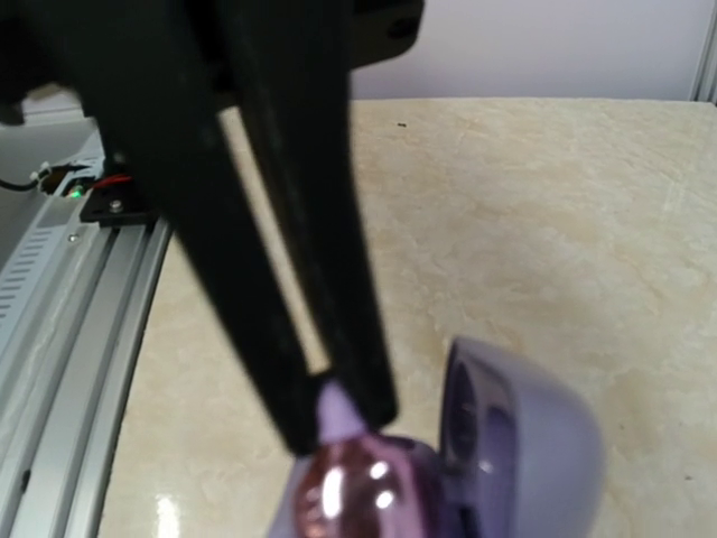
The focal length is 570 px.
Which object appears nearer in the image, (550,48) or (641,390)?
(641,390)

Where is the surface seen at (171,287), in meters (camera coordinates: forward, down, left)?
(0.397, 0.013, 0.129)

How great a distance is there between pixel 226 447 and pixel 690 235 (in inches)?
16.17

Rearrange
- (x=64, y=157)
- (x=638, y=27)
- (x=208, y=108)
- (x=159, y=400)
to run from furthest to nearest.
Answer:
(x=638, y=27) > (x=64, y=157) > (x=159, y=400) > (x=208, y=108)

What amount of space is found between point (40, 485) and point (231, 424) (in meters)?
0.106

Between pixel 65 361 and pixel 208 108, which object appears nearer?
pixel 208 108

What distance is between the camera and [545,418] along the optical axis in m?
0.066

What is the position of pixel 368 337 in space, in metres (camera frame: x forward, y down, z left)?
(0.069, 0.008, -0.002)

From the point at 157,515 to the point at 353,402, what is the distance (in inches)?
9.09

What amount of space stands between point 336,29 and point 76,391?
12.30 inches

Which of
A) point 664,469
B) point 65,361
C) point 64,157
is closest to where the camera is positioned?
point 664,469

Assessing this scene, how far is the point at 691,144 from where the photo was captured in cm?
61.3

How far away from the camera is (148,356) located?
34.1 centimetres

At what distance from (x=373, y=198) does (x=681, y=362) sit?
279mm

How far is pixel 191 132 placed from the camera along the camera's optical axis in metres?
0.063

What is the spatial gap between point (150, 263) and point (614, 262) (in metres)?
0.355

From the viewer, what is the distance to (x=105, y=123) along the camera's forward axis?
6.2 centimetres

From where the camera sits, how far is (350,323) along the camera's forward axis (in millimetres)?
68

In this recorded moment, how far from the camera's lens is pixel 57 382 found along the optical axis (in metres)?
0.320

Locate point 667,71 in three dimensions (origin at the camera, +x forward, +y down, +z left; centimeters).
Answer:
(76.7, -29.7, -47.1)

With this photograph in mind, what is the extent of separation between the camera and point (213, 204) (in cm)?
6.5

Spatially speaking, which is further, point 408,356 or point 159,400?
point 408,356

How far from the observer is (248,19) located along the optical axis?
0.063m
